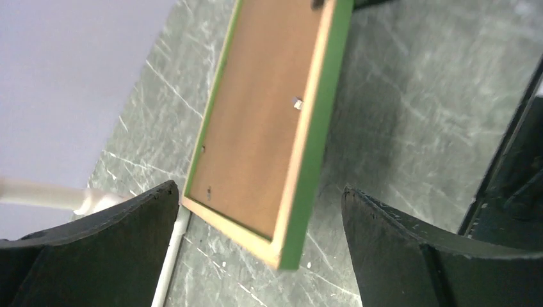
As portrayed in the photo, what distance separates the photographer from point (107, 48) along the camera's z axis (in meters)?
0.602

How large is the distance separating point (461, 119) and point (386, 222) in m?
0.316

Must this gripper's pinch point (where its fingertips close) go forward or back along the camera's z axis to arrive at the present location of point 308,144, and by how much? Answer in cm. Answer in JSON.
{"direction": "forward", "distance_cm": 7.9}

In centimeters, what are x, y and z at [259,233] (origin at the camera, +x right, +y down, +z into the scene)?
(-1.1, 7.4, 26.3)

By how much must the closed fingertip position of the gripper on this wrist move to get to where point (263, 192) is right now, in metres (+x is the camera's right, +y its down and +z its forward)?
(-0.001, 0.020, 0.130)

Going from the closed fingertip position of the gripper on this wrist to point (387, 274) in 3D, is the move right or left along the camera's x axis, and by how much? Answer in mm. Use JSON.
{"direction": "right", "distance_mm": 45}

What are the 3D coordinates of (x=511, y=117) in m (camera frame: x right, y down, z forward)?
(0.273, -0.043, 0.310)

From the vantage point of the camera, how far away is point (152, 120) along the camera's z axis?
0.607m

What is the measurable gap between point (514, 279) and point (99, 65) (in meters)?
0.728

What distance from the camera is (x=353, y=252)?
12.7cm

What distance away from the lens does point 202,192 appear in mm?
421

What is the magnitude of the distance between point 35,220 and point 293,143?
0.681 metres

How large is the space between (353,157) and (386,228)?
30.2 cm

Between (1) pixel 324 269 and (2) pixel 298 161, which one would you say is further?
(1) pixel 324 269

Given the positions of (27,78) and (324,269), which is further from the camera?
(27,78)

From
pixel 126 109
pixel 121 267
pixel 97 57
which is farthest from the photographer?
pixel 126 109

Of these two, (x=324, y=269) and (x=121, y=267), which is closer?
(x=121, y=267)

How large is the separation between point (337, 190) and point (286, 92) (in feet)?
0.538

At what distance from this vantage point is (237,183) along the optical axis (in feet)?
1.095

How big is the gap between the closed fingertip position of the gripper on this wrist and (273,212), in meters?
0.111

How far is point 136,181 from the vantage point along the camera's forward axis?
58.3cm

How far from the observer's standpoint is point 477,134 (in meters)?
0.320

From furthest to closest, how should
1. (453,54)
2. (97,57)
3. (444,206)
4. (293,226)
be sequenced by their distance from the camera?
(97,57) → (453,54) → (444,206) → (293,226)

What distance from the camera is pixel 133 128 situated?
24.86 inches

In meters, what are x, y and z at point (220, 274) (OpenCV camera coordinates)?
(-0.080, 0.189, 0.438)

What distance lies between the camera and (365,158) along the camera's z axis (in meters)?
0.374

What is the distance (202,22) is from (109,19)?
194 mm
